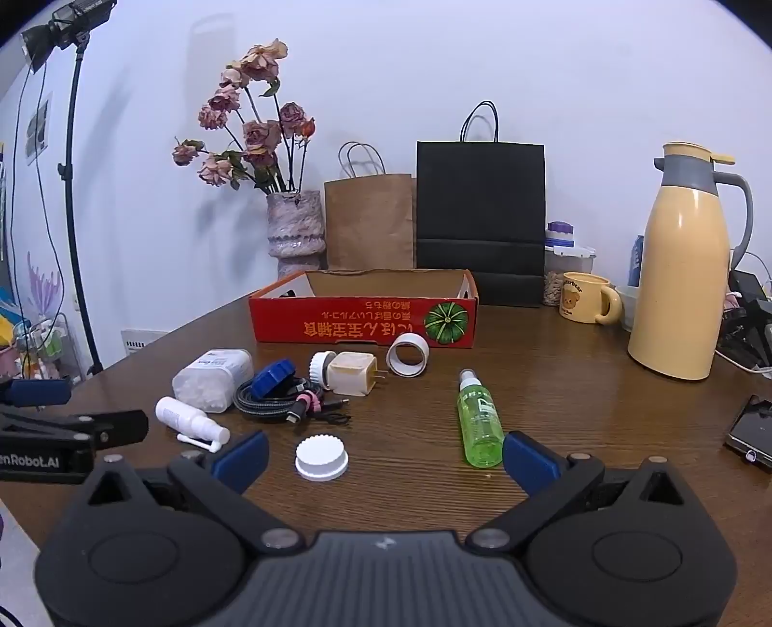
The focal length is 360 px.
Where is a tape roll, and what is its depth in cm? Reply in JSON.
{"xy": [398, 366], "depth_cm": 41.3}
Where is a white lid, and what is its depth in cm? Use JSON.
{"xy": [320, 456], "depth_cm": 25.8}
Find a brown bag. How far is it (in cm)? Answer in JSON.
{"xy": [371, 212], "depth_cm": 73.8}
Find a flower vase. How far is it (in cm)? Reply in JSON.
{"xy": [296, 221], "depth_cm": 72.5}
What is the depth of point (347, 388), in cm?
37.0
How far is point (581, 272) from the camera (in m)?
0.628
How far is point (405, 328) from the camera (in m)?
0.484
